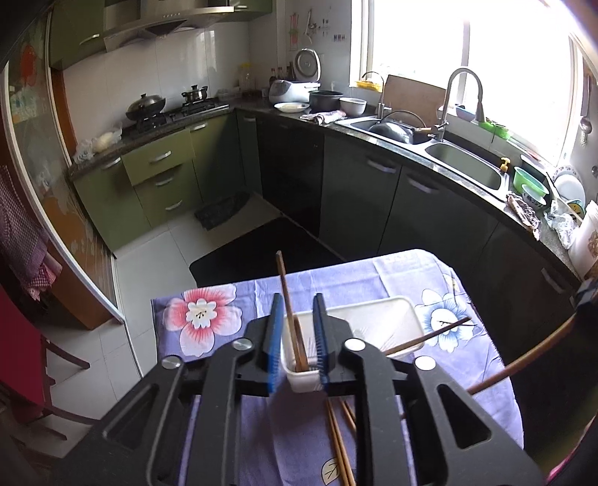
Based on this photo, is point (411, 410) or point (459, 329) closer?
point (411, 410)

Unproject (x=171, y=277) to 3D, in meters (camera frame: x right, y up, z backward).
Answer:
(-0.834, -0.219, -1.359)

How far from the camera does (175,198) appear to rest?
1.576 m

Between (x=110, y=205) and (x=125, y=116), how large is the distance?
2.631 ft

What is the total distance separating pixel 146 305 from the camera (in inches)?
47.03

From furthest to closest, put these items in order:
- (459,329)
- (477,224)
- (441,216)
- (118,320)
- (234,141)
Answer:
1. (234,141)
2. (118,320)
3. (441,216)
4. (477,224)
5. (459,329)

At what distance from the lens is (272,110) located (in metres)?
1.232

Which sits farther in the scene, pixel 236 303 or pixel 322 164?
pixel 322 164

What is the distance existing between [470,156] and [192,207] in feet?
6.346

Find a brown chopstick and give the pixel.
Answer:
(286, 291)

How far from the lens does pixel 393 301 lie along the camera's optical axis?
233 millimetres

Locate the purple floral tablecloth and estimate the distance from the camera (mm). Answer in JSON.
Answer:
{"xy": [377, 276], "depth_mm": 452}

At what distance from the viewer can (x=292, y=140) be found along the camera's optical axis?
46.27 inches

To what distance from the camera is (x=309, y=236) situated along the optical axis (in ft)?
5.197

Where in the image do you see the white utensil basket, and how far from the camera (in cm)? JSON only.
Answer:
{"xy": [388, 310], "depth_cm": 23.0}

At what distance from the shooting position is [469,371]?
283 mm

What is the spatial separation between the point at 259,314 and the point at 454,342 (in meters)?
0.378

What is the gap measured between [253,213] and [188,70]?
4.818ft

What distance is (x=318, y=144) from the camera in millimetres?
1045

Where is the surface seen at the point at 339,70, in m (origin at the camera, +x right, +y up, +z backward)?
(0.302, 1.222, -1.252)

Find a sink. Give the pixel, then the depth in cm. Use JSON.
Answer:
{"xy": [463, 164], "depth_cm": 86.1}
